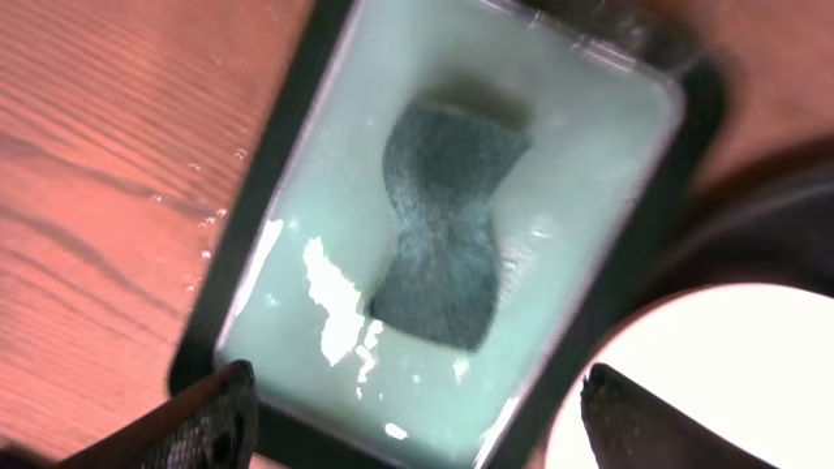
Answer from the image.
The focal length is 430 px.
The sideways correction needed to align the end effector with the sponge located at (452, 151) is 1.7 cm to the right.
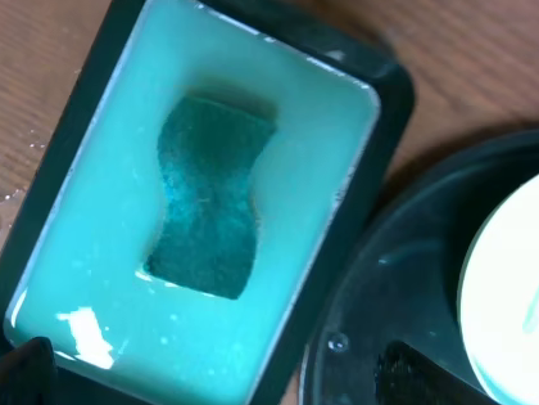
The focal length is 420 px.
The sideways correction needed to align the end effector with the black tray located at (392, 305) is 12.3 cm to the right.
